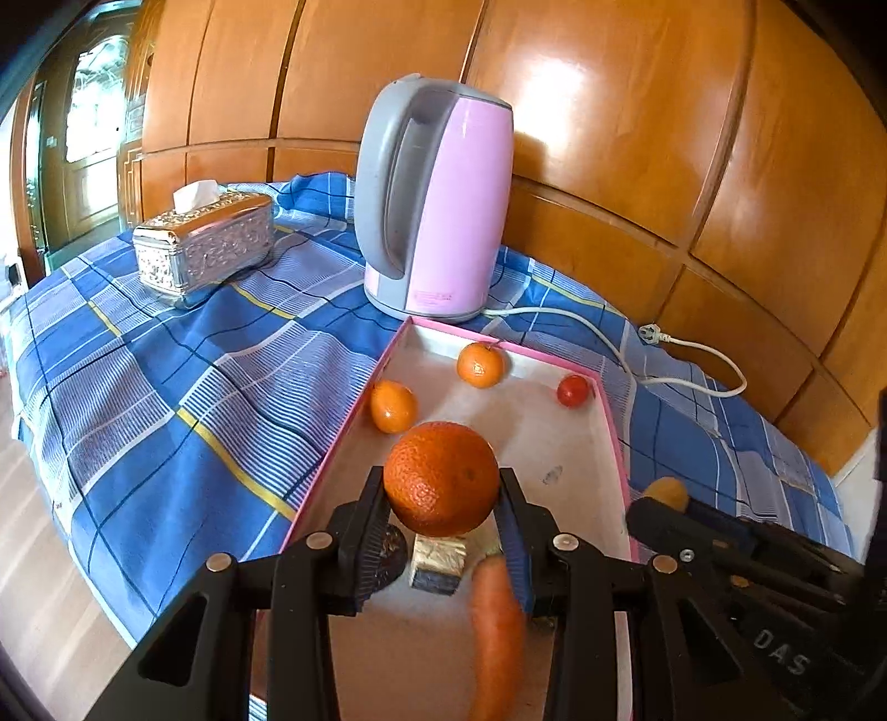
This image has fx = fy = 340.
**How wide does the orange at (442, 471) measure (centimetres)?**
3.6

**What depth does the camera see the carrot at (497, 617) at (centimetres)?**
13.0

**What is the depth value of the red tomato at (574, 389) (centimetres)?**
28.8

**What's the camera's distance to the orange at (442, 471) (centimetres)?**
9.7

